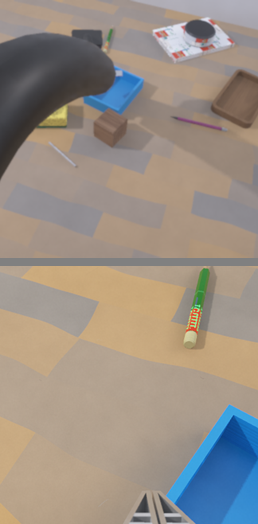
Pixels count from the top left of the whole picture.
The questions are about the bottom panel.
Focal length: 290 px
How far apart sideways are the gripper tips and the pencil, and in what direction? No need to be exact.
54 mm to the right

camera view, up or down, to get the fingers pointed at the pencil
up

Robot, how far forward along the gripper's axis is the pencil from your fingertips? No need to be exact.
approximately 181 mm

